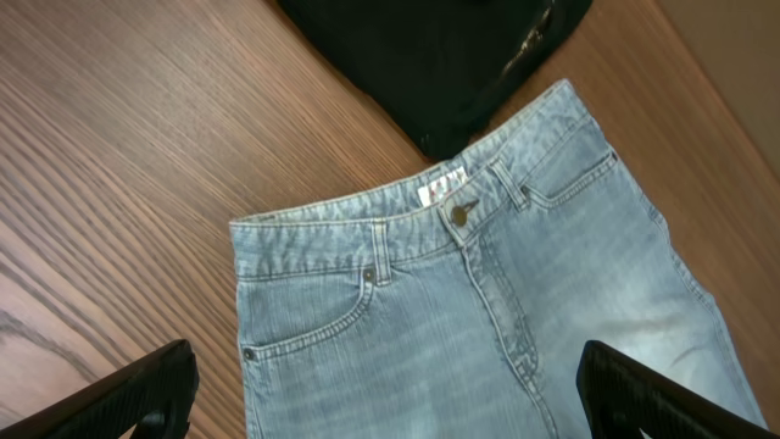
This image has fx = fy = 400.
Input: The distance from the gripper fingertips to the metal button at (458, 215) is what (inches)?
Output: That's about 10.3 in.
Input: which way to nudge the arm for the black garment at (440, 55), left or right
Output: Right, no doubt.
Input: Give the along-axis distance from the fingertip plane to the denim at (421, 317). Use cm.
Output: Something like 19.5 cm.
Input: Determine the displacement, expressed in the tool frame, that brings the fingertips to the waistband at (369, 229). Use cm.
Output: The TCP reaches the waistband at (369, 229) after a tool-frame translation of 1.6 cm left, 7.5 cm down and 21.3 cm forward.
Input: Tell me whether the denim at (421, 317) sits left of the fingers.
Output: No.
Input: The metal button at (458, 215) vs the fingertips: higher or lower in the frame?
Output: The metal button at (458, 215) is higher in the frame.
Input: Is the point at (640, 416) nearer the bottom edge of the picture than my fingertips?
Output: Yes.
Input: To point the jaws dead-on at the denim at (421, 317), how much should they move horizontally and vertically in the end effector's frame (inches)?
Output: Aligning the claw with the denim at (421, 317) in the gripper's frame takes 1.0 in right and 5.9 in down.
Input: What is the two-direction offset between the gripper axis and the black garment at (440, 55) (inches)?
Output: The gripper should go 1.6 in right and 2.1 in up.
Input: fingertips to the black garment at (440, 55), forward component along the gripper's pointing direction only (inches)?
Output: Looks like 10.3 in.
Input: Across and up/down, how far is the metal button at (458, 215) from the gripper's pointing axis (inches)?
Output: To line the gripper up with the metal button at (458, 215) in its own frame, it should move 2.4 in right and 3.0 in down.
